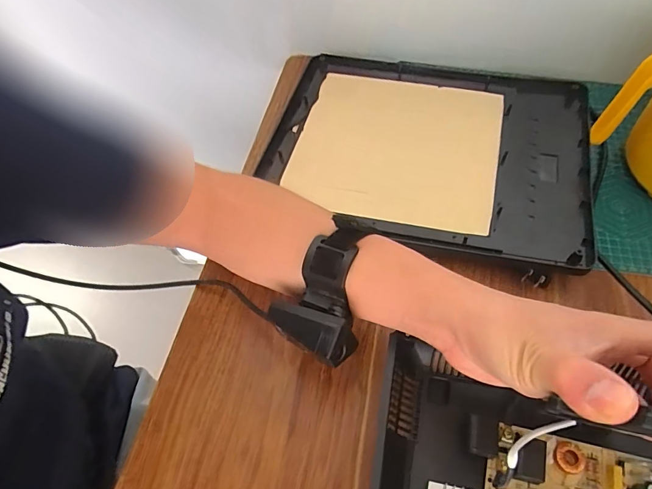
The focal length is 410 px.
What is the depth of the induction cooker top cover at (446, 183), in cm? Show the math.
Opposite edges: (252, 172), (592, 212)
True size: about 39.3 cm
Apparent size = sqrt((592 - 252)^2 + (212 - 172)^2) = 342 px
Distance = focal length * true size / apparent size = 410 * 39.3 / 342 = 47.1 cm
